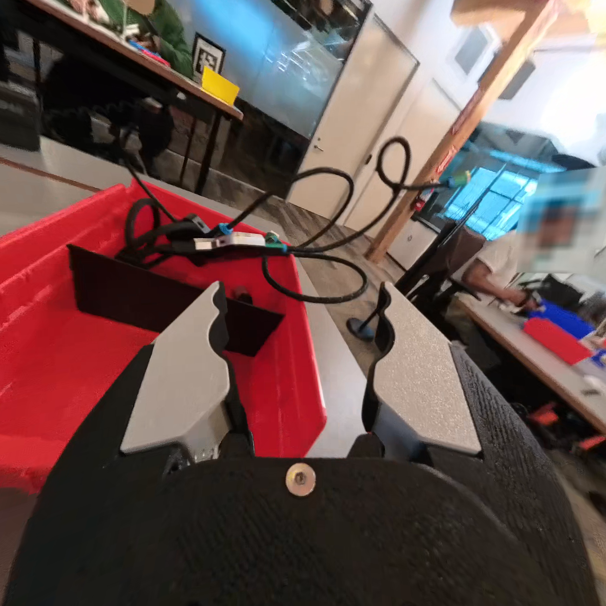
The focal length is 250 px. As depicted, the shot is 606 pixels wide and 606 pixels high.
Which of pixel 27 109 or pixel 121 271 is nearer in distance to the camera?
pixel 121 271

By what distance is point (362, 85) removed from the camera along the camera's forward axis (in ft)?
11.333

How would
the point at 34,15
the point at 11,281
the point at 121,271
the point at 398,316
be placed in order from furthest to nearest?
the point at 34,15, the point at 121,271, the point at 11,281, the point at 398,316

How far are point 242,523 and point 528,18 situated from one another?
423.3cm

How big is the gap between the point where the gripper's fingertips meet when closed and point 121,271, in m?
0.174

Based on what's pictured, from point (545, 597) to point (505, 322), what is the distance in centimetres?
177.2

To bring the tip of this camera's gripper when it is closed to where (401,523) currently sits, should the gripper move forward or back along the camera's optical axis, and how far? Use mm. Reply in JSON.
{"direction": "back", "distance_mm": 109}

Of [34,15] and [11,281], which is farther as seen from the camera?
[34,15]

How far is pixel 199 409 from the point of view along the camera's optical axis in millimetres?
68

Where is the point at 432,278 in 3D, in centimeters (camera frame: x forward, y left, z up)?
(179.5, -91.5, 17.3)

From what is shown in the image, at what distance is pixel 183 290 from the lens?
241mm

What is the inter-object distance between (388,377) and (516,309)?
2120 mm

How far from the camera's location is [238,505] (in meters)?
0.047

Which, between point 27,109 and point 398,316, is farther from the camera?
point 27,109

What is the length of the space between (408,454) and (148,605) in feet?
0.187

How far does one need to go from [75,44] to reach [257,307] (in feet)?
5.632

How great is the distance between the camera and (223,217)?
338 mm

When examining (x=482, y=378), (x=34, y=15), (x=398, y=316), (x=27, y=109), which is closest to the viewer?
(x=482, y=378)

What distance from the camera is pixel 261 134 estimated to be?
350.7cm

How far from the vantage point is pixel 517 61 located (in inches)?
100.62

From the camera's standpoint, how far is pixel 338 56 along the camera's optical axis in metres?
3.200

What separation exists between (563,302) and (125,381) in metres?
3.895

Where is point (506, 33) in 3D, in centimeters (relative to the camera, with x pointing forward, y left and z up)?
(342.2, -273.8, 362.2)

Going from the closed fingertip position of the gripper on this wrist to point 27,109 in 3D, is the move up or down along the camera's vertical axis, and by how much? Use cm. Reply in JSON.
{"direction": "up", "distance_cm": 28.7}

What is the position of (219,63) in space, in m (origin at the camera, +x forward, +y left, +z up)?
(1.950, 0.640, 1.838)

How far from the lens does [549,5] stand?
7.597ft

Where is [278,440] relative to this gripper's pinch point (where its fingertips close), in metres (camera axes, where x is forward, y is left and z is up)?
(0.040, 0.018, -0.118)
